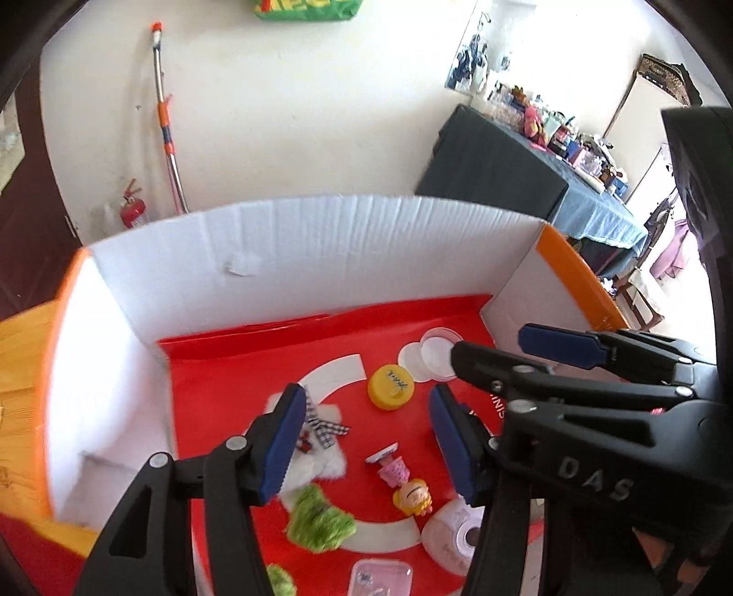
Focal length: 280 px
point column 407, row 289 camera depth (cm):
20.6
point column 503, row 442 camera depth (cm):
6.6
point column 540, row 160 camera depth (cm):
65.2
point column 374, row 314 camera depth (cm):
20.6
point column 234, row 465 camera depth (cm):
6.4
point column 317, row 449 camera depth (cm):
14.3
